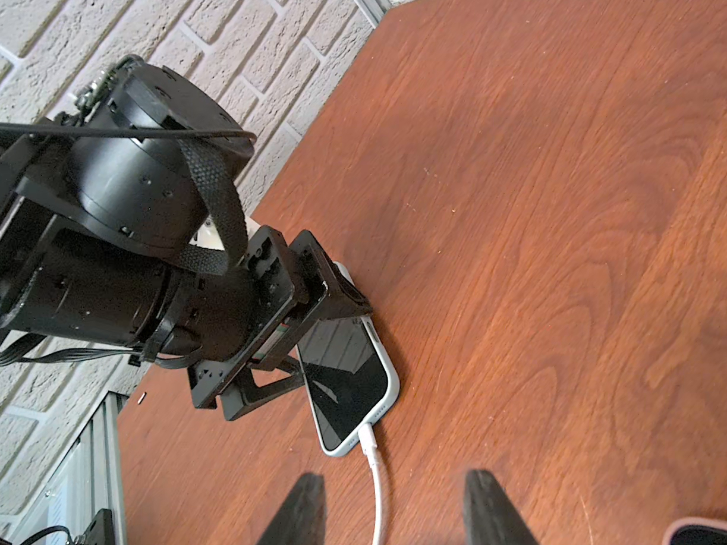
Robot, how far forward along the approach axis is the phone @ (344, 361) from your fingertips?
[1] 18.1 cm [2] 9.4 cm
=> 1
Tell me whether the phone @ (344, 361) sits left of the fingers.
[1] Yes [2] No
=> 1
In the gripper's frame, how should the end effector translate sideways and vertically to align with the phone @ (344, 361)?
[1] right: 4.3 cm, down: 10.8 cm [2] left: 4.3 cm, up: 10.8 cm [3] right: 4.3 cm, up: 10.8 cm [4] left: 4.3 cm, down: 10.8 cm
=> 4
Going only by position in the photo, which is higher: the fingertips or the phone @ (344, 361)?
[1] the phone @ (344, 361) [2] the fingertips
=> 1
